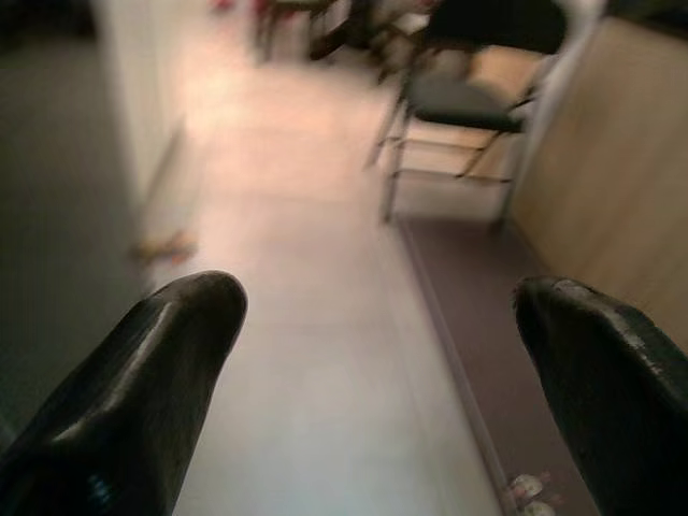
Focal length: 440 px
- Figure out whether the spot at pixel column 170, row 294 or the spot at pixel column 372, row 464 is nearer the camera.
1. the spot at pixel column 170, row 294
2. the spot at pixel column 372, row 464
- 1. the spot at pixel column 170, row 294
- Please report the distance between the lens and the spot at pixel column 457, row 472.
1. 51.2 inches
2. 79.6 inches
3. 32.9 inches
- 3. 32.9 inches
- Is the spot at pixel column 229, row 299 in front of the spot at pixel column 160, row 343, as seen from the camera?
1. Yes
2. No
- 2. No
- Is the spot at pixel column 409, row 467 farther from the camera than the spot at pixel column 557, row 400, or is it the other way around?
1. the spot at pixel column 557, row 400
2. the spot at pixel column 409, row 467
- 2. the spot at pixel column 409, row 467
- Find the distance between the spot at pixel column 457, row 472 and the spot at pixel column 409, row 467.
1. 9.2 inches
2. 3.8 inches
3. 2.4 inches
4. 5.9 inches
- 2. 3.8 inches
